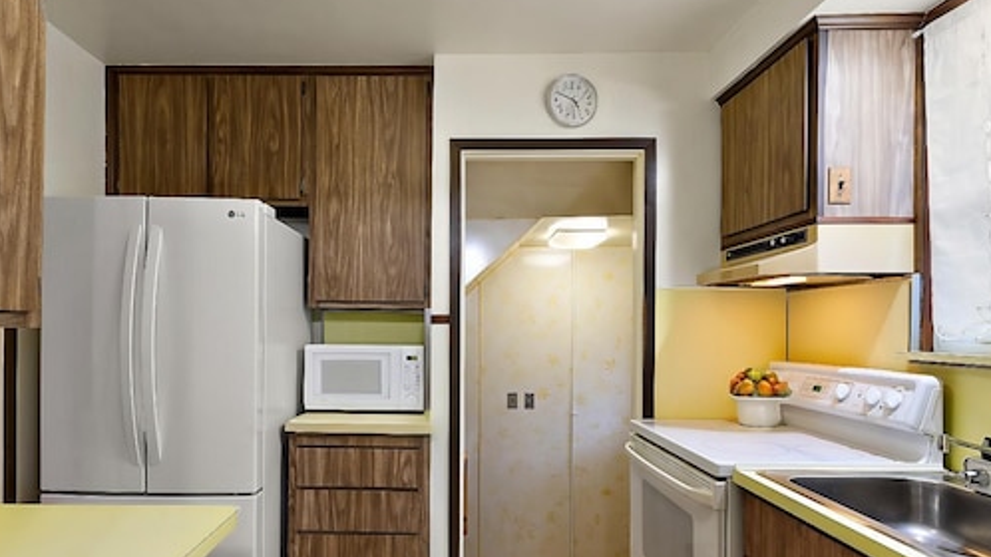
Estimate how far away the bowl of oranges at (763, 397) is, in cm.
261.5
